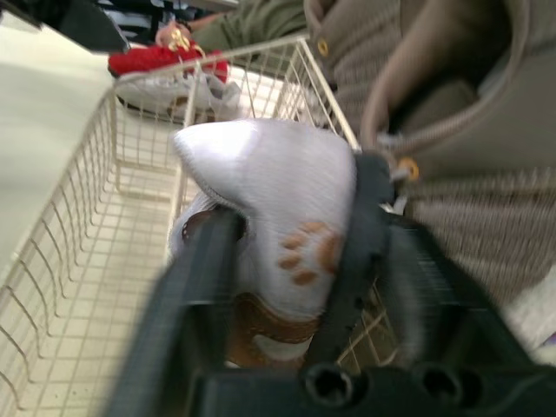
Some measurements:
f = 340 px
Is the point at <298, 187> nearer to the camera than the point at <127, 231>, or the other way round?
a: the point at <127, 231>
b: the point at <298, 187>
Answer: b
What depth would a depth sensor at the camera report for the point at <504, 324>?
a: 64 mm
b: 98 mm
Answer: a
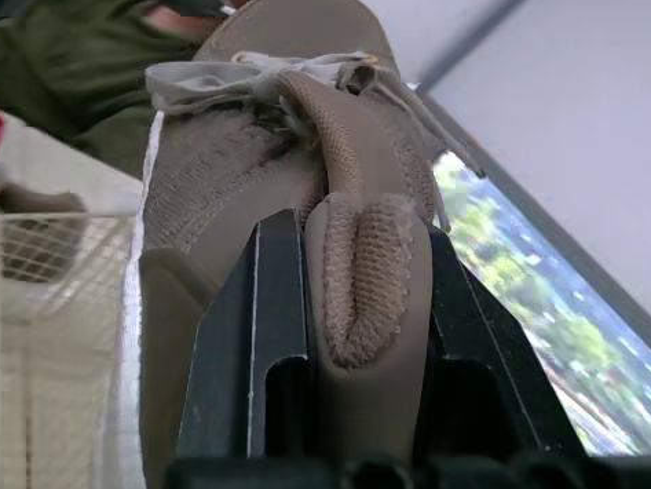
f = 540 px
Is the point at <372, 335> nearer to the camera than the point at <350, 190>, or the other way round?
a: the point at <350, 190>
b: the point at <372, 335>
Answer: b
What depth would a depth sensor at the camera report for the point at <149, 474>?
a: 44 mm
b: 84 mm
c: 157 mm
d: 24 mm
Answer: b
